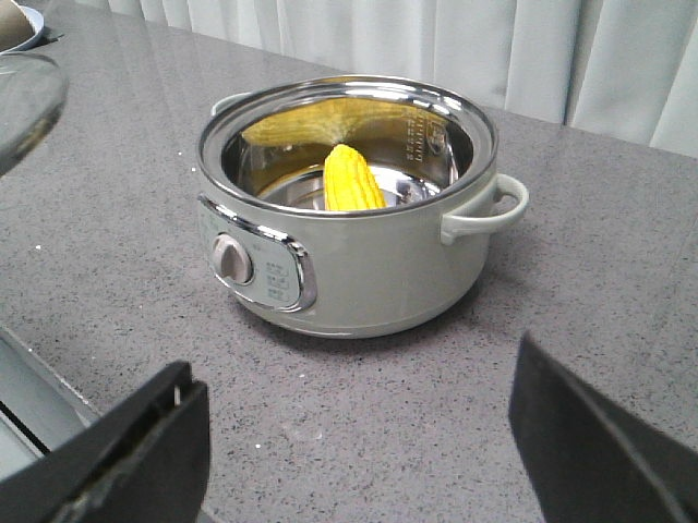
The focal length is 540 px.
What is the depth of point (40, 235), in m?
0.57
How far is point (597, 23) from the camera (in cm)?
63.8
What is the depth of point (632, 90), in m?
0.66
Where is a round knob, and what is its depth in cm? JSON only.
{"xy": [231, 260], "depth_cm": 39.1}
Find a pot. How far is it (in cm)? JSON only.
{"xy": [319, 271], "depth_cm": 36.6}
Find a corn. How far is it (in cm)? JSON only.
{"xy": [352, 190], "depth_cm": 43.8}
